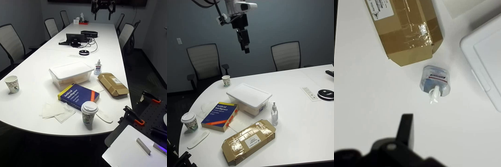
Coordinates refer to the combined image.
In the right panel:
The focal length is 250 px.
[request] Work out how far the bottle at pixel column 435, row 79 is from the camera's viewpoint. No need to be exact.
[reply] 57 cm
[request] Compare the depth of the brown box at pixel column 404, row 10 and point column 474, row 100. Which is farther?
[reply] point column 474, row 100
[request] From where this photo was taken, how far away is point column 357, row 106? No need to be exact.
[reply] 71 cm
[request] What distance separates point column 426, row 129 from the camera? No need to be exact.
[reply] 73 cm
[request] For point column 350, row 110 and point column 420, row 15, how much farther from the camera is the first? No need to be exact.
[reply] 16 cm
